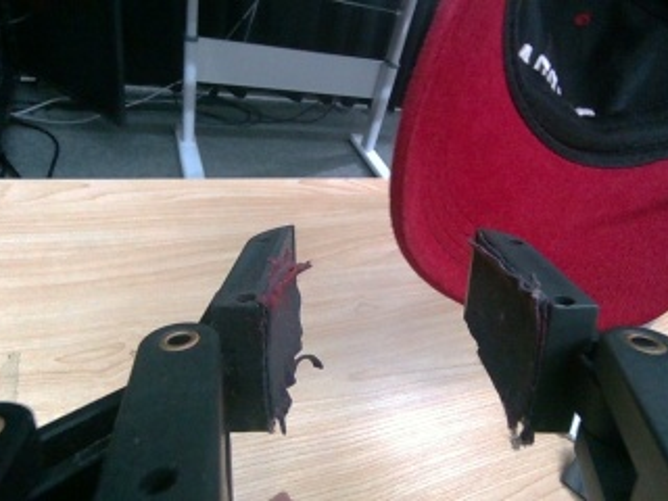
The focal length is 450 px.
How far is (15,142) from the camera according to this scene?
1465mm

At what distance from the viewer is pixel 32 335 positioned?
10.75 inches

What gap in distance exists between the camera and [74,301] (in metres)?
0.30

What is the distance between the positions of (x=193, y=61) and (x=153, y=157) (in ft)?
1.16

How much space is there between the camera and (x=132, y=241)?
357mm

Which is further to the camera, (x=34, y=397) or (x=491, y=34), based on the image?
(x=34, y=397)

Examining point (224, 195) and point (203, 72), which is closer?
point (224, 195)

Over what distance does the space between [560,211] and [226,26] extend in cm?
176.2

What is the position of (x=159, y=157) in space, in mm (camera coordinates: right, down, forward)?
(-607, -324, 1589)

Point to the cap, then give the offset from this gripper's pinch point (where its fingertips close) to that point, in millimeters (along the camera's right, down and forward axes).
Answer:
(547,165), offset (72, -35, 64)

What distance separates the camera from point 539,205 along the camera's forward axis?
177 millimetres

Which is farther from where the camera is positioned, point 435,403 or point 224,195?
point 224,195

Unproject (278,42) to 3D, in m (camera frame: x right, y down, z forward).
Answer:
(-0.210, -0.794, 1.733)

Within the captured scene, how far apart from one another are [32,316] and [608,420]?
31.6 centimetres

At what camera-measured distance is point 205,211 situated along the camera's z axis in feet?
1.33

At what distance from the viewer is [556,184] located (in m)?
0.18

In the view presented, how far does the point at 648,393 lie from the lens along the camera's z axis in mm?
56

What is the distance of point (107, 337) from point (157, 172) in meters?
1.34
